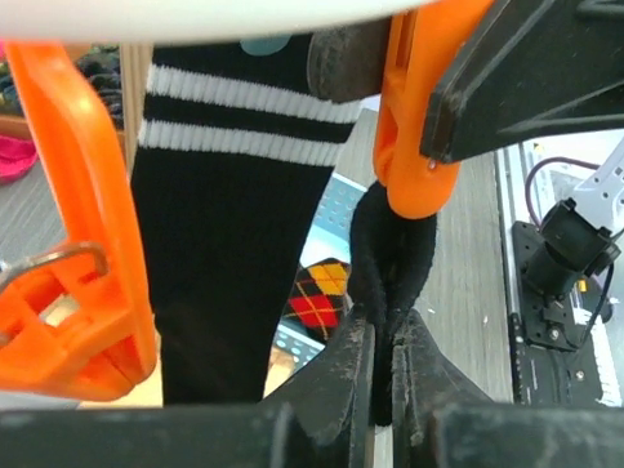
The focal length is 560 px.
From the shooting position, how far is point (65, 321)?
83 millimetres

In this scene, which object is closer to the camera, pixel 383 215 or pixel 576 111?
pixel 576 111

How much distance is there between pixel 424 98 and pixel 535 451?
0.254 ft

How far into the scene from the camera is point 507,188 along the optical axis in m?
0.806

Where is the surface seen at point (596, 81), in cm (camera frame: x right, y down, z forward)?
(6.4, -3.4, 11.8)

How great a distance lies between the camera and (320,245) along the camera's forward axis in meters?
0.650

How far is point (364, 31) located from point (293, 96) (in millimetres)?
48

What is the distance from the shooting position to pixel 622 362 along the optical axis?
63.2 cm

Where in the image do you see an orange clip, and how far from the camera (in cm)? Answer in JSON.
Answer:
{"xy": [417, 126], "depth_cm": 10.2}

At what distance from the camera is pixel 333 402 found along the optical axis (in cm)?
7.9

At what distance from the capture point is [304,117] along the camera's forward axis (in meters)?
0.156

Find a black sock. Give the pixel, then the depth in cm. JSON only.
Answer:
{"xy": [395, 248], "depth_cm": 14.3}

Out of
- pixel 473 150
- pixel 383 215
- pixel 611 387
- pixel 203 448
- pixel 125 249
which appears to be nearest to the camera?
pixel 203 448

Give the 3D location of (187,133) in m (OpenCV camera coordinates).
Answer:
(-0.032, -0.027, 0.154)

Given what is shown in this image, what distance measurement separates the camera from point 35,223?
61.1 centimetres

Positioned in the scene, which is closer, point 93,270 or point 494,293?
point 93,270

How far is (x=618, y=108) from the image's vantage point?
4.78 inches
